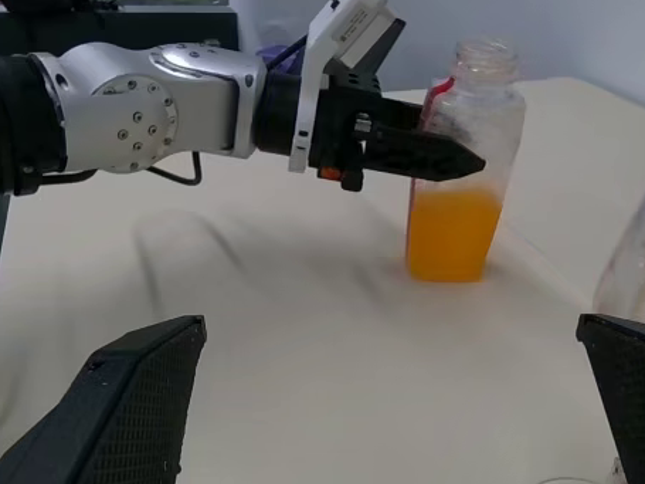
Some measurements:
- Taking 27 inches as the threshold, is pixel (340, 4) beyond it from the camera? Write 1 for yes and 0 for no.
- 0
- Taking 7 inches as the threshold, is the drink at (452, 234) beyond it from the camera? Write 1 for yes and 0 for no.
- 1
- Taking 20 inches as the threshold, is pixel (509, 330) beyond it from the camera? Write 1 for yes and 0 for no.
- 0
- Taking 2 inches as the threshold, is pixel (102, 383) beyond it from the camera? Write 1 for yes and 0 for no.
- 1
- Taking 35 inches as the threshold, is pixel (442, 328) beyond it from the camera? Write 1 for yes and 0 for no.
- 0
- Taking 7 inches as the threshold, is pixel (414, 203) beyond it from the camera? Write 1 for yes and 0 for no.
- 1
